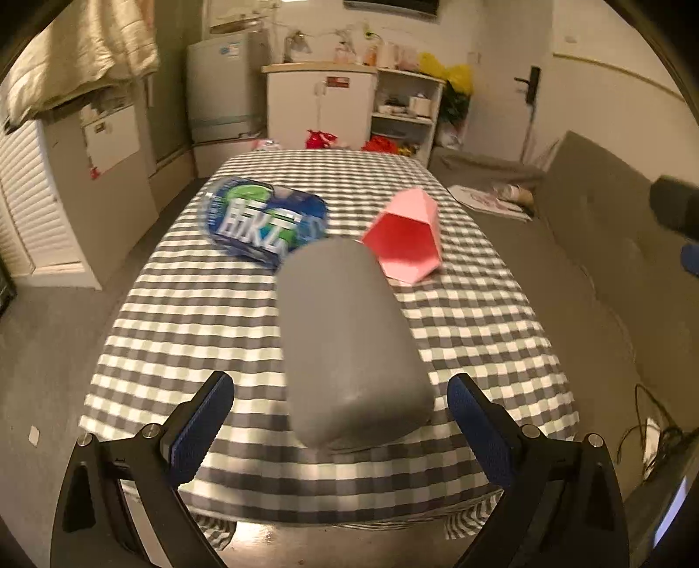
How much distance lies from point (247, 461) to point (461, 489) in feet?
0.40

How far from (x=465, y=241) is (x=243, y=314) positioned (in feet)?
0.83

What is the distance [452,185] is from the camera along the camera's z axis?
958 mm

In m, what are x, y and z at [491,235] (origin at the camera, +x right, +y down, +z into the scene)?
(0.462, -0.192, 0.712)

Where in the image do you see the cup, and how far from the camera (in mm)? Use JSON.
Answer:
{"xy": [404, 238], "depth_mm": 221}

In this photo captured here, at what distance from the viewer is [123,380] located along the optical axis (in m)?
0.14

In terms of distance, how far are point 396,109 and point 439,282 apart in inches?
78.18

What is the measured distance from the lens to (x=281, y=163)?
1.427 feet

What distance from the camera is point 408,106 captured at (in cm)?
160.2

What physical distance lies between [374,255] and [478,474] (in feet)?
0.49

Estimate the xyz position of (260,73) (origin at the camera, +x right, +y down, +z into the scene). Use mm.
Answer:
(-546, -1550, 1309)

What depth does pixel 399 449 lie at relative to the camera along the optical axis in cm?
13.4

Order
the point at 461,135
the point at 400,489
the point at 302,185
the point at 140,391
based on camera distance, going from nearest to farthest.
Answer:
1. the point at 400,489
2. the point at 140,391
3. the point at 302,185
4. the point at 461,135

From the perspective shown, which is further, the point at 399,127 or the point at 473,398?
the point at 399,127

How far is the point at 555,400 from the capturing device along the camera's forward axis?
5.86 inches

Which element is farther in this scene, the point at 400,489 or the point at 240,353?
the point at 240,353

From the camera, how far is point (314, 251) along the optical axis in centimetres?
14.6

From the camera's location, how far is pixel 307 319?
0.403ft

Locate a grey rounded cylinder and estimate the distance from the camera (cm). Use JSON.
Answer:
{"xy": [350, 345], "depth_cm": 10.7}
